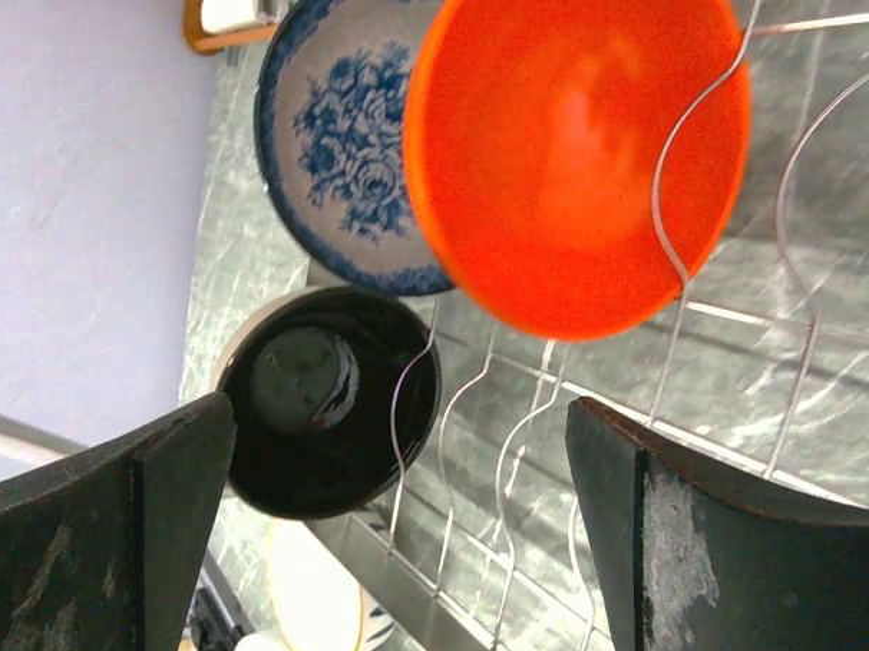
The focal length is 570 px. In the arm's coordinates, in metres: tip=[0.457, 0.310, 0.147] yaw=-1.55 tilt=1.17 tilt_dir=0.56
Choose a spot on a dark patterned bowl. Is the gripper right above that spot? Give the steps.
Dark patterned bowl: pixel (339, 63)
Where the gripper would land: (661, 388)
Error right in the image ≈ -0.068 m
Error up in the image ≈ 0.126 m
Image right, in the arm's axes = (cos(yaw), sin(yaw)) = (cos(-1.55), sin(-1.55)) = (0.021, -1.000)
Image up, in the arm's axes = (-sin(yaw), cos(yaw)) = (1.000, 0.021)
Move = error right × image right + error up × image up = -0.068 × (0.021, -1.000) + 0.126 × (1.000, 0.021) = (0.125, 0.071) m
Goal = tip + move = (0.457, 0.310) + (0.125, 0.071) = (0.582, 0.381) m
Length of the move = √(0.125² + 0.071²) = 0.144 m
Lined up (within 0.02 m)? 0.144 ≥ 0.02, so no
